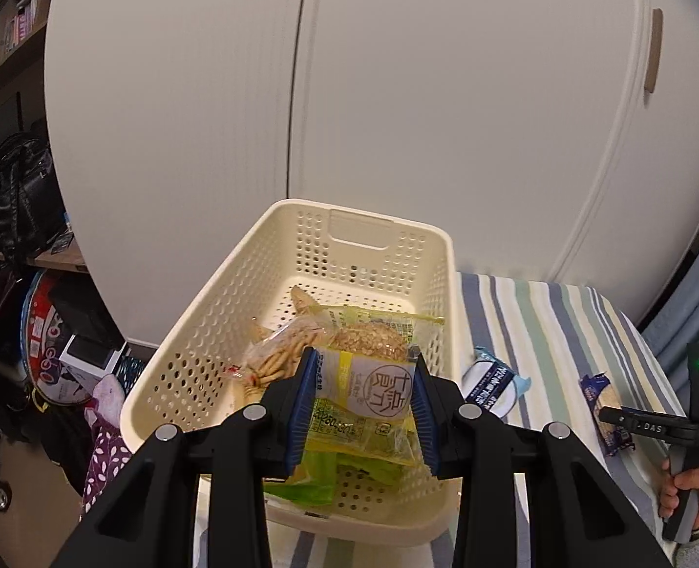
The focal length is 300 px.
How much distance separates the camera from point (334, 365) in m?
0.114

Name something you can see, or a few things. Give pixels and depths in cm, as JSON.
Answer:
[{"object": "cream basket", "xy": [285, 263], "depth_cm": 36.2}, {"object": "yellow pack", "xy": [363, 390], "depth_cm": 11.0}]

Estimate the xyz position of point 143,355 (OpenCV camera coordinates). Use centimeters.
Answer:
(-53.0, 18.4, 62.5)

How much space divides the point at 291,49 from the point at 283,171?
0.151 m

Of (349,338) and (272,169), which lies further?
(272,169)

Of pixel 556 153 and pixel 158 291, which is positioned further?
pixel 158 291

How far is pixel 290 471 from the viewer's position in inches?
2.66

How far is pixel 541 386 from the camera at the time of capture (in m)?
0.290

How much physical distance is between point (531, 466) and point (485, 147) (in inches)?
13.82

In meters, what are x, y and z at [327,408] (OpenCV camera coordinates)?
(-0.009, 0.051, 0.116)

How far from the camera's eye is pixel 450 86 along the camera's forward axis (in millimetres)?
267

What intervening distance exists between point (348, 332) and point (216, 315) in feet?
0.460

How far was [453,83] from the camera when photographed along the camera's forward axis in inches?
10.38

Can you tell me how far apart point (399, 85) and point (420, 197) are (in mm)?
144

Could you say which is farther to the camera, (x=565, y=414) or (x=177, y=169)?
(x=177, y=169)

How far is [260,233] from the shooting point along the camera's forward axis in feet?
0.938

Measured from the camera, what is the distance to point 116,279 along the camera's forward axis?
467 mm

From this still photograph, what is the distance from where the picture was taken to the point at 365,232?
0.333 meters
